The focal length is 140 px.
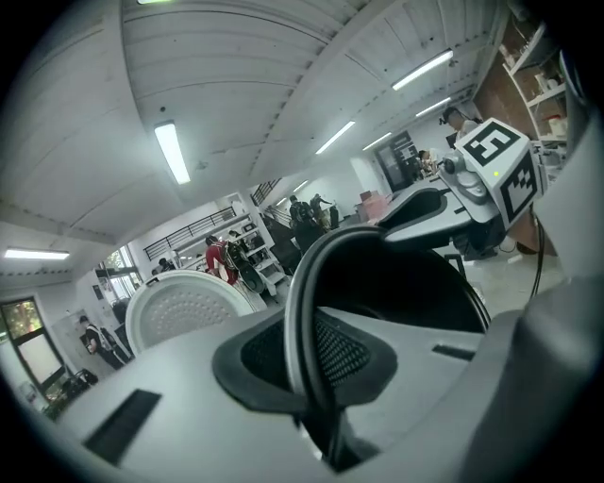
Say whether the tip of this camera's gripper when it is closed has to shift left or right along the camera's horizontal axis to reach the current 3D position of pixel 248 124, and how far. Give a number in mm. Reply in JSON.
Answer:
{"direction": "left", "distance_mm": 791}

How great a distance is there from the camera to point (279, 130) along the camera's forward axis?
2274 millimetres

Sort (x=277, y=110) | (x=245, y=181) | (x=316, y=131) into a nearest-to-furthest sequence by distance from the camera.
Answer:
1. (x=277, y=110)
2. (x=316, y=131)
3. (x=245, y=181)

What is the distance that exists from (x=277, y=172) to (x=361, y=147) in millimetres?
3306

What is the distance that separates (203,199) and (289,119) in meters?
2.593

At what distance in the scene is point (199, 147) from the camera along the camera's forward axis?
1.639 meters

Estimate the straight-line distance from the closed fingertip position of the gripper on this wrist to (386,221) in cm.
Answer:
15.5

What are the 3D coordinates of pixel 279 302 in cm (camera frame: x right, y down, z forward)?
(-37.6, 119.9, 249.6)

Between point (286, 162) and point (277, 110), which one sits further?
point (286, 162)

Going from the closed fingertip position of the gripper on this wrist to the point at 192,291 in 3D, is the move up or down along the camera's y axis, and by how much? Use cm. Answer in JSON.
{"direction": "down", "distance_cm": 4.7}

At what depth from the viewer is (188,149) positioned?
60.00 inches

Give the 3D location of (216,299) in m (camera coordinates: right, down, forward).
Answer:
(-0.162, 0.120, 0.241)

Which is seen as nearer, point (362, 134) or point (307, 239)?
point (307, 239)

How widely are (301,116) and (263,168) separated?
5.808ft

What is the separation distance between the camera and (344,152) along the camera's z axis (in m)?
4.466

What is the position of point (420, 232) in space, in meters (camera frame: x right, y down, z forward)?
(0.129, -0.006, 0.125)

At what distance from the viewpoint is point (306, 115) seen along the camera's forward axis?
2114 mm

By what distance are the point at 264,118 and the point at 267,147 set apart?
87.1 cm

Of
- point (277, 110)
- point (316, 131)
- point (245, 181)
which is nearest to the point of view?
point (277, 110)

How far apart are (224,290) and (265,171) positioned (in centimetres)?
413.0

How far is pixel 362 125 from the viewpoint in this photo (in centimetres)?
326.2

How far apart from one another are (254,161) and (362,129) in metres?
3.414

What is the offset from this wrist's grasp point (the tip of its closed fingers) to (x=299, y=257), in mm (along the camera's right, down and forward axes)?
(-14, 264, 2255)

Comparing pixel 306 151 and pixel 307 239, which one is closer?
pixel 307 239

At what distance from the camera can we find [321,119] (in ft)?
7.859

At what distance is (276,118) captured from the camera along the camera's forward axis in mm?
1896

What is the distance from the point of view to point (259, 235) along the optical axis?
3.421 metres
